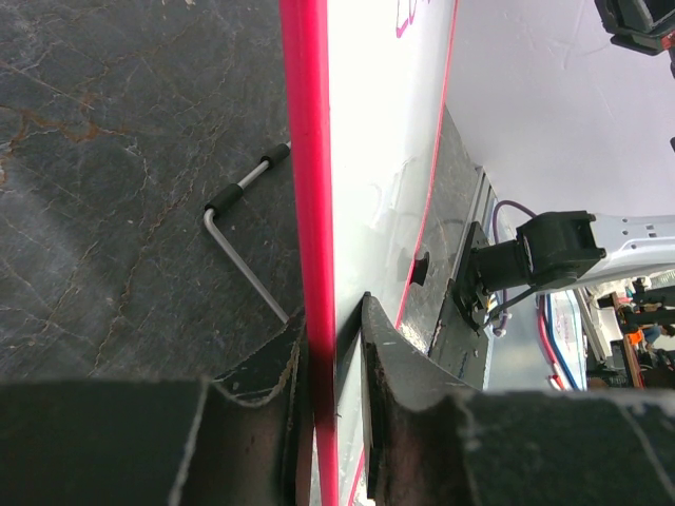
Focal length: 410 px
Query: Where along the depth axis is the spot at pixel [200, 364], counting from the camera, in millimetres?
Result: 206 mm
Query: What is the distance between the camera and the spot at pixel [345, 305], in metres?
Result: 0.119 m
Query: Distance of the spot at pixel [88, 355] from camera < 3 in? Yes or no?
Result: no
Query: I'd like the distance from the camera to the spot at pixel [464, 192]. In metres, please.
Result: 0.665 m
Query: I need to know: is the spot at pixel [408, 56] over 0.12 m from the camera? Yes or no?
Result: yes
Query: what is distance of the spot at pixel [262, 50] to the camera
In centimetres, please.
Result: 32.0 cm
